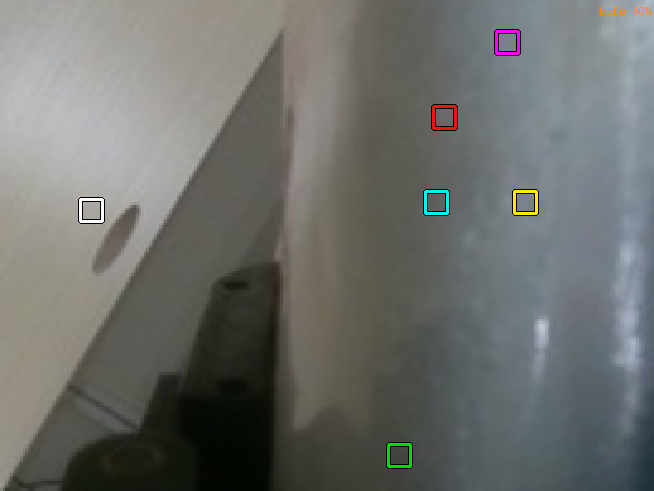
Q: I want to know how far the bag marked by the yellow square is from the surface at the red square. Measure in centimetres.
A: 0.9 cm.
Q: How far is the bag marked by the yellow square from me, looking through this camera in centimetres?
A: 6.2 cm.
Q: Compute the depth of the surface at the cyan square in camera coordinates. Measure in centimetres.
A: 6.3 cm.
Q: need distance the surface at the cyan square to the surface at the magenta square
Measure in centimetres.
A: 1.3 cm.
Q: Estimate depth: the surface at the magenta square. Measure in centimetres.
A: 6.1 cm.
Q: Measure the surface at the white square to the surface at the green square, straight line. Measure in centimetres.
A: 42.4 cm.
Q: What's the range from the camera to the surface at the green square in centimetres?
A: 6.4 cm.
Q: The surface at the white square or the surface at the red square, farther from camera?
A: The surface at the white square.
